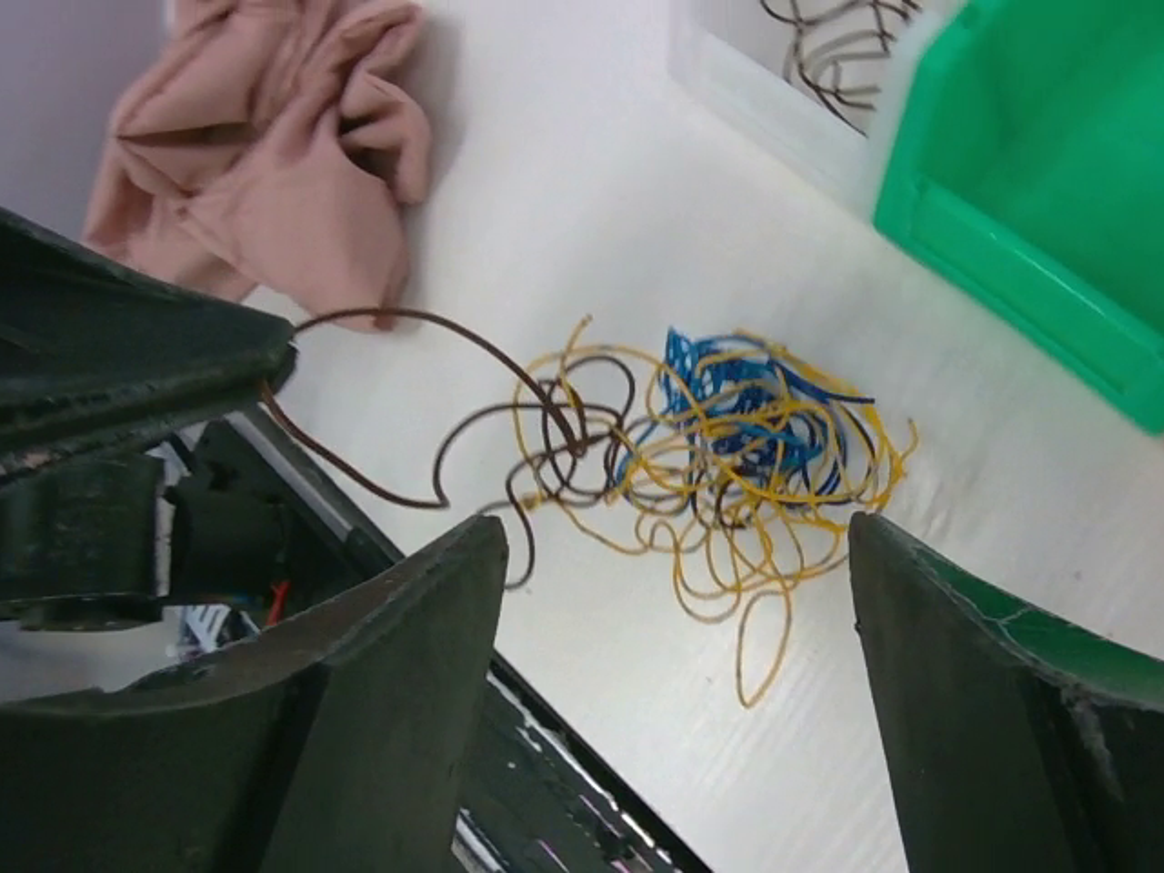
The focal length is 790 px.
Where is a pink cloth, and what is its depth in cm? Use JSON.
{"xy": [262, 168], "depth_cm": 43.1}
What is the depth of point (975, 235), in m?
0.254
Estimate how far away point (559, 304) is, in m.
0.387
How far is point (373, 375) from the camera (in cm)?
44.3
